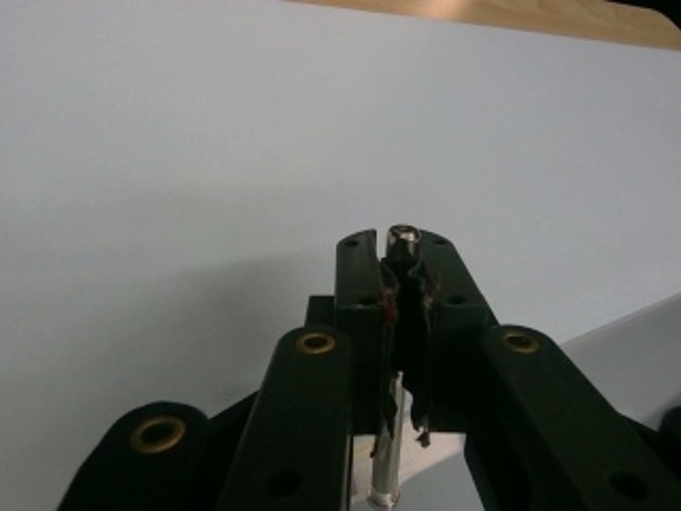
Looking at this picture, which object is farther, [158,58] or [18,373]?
[158,58]

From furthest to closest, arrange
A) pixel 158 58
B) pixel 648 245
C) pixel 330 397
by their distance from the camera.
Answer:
pixel 648 245 > pixel 158 58 > pixel 330 397

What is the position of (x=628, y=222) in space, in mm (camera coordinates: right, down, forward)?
(143, -16, 226)

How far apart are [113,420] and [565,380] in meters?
0.095

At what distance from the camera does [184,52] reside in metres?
0.171

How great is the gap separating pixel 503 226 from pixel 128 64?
152mm

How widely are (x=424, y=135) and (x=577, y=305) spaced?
0.094m

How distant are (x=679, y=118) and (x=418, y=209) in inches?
10.34

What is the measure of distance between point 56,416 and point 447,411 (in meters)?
0.085

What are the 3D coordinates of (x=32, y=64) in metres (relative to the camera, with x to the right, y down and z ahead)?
(-0.096, -0.059, 0.145)

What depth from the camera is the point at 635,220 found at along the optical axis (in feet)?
0.753

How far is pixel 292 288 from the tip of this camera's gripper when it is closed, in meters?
0.039

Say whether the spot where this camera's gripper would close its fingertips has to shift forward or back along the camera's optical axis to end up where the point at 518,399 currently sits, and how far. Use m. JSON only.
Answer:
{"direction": "back", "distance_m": 0.050}

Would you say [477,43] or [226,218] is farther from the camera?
[477,43]

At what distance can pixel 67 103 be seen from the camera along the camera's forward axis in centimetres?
14.2

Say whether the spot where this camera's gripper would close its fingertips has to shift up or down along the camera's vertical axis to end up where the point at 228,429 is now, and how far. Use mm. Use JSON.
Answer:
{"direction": "down", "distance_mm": 22}

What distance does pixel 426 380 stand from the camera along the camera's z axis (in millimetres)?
82

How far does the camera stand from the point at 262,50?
0.188m

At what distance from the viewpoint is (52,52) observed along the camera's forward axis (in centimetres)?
15.0

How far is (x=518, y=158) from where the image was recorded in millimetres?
217

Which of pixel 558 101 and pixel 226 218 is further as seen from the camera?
pixel 558 101

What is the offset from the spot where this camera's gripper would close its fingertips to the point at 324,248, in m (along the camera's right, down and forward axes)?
(-0.017, -0.004, 0.039)

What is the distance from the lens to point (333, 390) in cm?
6.3

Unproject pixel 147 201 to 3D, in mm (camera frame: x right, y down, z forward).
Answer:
(-56, -16, 136)

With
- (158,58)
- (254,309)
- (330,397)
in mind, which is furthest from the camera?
(158,58)

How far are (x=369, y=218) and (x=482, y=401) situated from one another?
0.099 metres

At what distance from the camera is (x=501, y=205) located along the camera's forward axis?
0.195m
